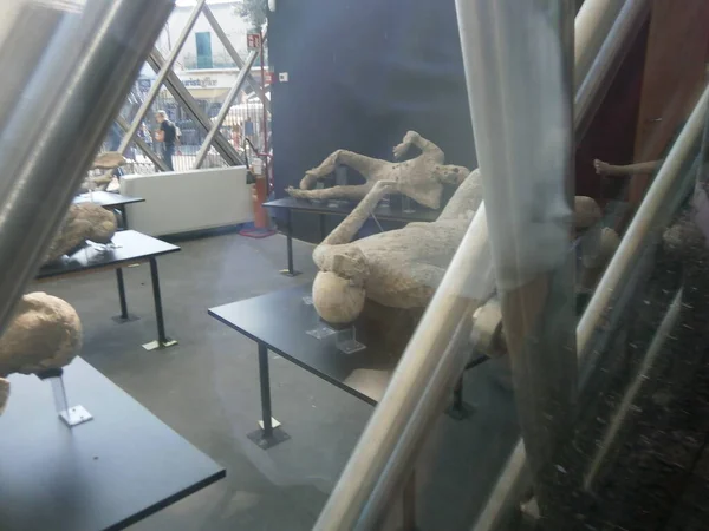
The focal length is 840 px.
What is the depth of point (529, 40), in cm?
233.4
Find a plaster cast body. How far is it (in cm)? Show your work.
Pixel: (398, 255)
Edge pixels: (313, 286), (590, 198)
Apparent size = √((590 − 313)² + (286 − 198)²) = 291 px
Actual size ≈ 150.0 cm
Depth = focal length × actual size / apparent size = 840 × 150.0 / 291 = 433.0 cm
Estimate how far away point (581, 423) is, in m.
2.651
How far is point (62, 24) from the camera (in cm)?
225.6
